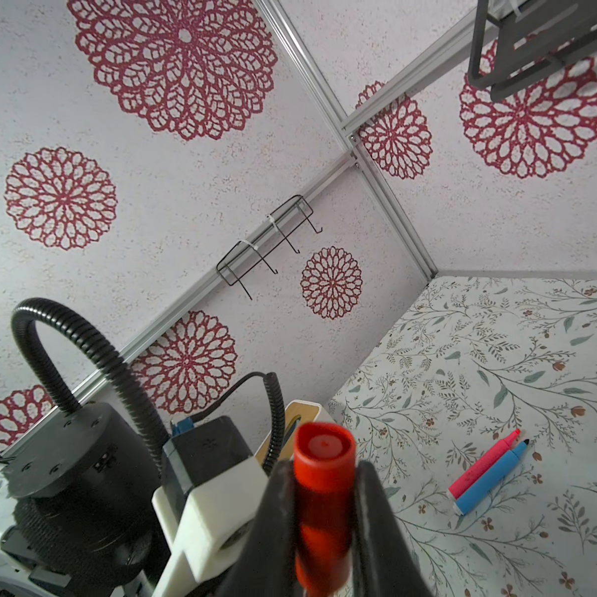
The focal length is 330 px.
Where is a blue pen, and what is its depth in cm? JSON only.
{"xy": [503, 467], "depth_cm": 41.1}
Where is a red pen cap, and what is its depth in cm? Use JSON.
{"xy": [324, 463], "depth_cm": 7.7}
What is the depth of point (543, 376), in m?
0.476
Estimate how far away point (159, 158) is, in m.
0.667
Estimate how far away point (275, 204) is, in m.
0.767
